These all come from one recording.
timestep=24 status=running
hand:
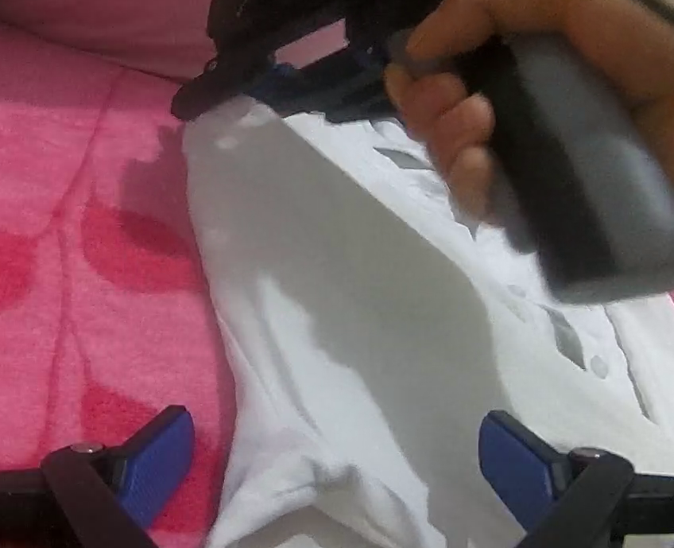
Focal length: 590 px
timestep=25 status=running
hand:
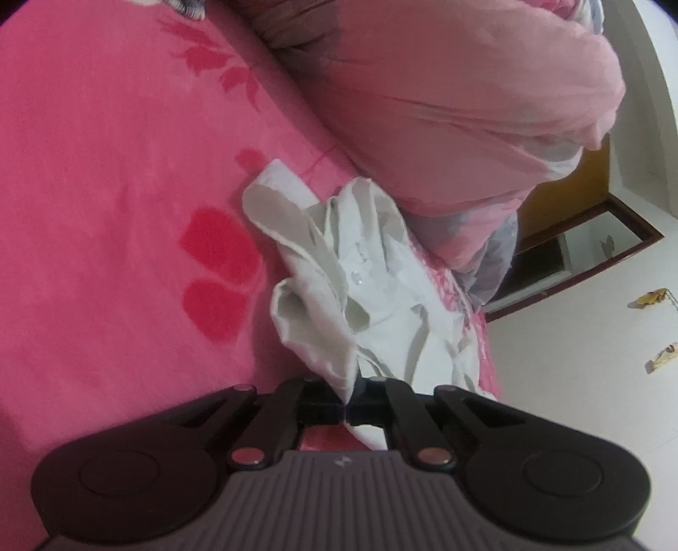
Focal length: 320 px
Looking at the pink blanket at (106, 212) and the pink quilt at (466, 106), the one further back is the pink quilt.
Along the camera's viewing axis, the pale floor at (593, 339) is 138.8 centimeters out.
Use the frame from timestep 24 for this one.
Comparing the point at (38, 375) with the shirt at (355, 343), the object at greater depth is the shirt at (355, 343).
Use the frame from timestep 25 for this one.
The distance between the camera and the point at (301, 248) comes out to 16.4 centimeters.
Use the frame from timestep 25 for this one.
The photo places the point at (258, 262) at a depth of 16.6 centimeters.
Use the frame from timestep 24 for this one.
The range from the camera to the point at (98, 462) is 9.7 centimeters.
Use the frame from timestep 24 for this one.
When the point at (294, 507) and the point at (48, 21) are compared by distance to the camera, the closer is the point at (294, 507).
